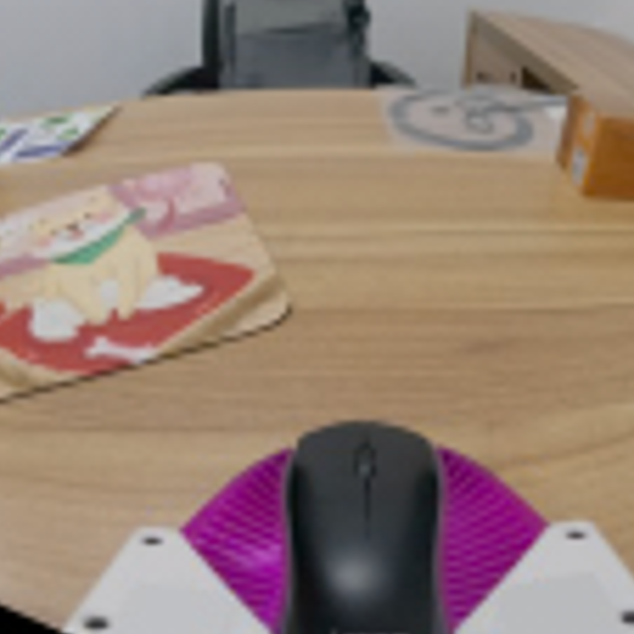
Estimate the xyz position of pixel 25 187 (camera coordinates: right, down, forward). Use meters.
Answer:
(-0.285, -0.115, 0.399)

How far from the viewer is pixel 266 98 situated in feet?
1.74

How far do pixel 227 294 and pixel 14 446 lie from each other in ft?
0.50

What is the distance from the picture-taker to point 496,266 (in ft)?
1.00

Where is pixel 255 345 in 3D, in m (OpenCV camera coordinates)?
(-0.033, 0.015, 0.262)

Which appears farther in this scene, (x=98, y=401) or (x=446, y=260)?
(x=446, y=260)

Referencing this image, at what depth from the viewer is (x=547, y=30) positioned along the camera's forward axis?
96.1 centimetres

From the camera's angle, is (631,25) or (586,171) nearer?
(586,171)

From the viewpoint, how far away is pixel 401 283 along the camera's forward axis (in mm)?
294

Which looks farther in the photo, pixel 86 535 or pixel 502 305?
pixel 502 305

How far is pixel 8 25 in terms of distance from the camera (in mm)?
1345

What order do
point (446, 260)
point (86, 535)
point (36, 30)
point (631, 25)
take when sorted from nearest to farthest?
point (86, 535) → point (446, 260) → point (631, 25) → point (36, 30)

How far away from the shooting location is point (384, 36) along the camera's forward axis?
4.906 feet

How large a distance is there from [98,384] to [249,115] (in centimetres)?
35.5

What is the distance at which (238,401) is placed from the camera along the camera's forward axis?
236 mm

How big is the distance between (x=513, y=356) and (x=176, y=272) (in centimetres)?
20.7

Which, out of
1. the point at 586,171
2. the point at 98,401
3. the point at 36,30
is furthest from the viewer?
the point at 36,30

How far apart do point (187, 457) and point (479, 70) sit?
3.956 feet

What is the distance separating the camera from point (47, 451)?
0.692 ft

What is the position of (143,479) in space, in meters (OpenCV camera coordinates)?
(-0.079, 0.074, 0.204)

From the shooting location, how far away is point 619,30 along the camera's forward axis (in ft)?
3.50

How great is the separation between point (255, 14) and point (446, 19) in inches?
31.78

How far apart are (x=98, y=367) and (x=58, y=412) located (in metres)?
0.03
